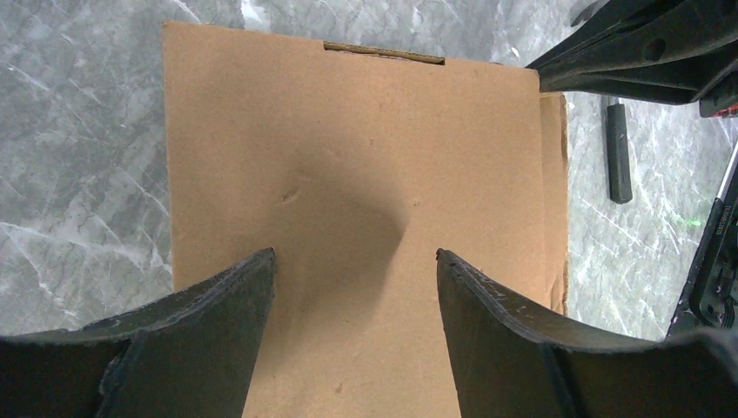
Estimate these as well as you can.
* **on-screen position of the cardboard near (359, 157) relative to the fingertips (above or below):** above
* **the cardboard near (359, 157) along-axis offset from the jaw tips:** 4 cm
